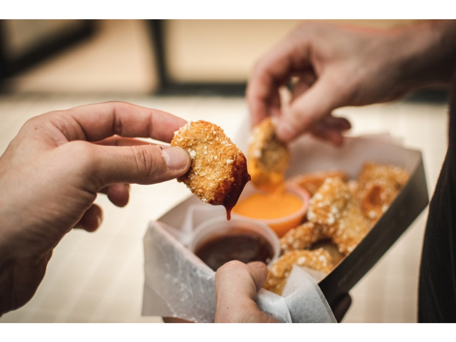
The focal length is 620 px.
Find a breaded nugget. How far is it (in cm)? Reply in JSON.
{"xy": [212, 164], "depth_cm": 35.4}
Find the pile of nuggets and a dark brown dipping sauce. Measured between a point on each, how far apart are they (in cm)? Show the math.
Pile of nuggets: pixel (335, 217), depth ~ 42.8 cm
Dark brown dipping sauce: pixel (234, 249), depth ~ 40.3 cm
Offset in the image plane ~ 7.2 cm
Depth offset = 42.8 - 40.3 = 2.5 cm
Distance = sqrt(offset in the image plane**2 + depth offset**2) = sqrt(7.2**2 + 2.5**2) = 7.6 cm
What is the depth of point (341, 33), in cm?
47.5
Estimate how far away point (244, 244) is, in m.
0.408
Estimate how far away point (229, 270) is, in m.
0.351
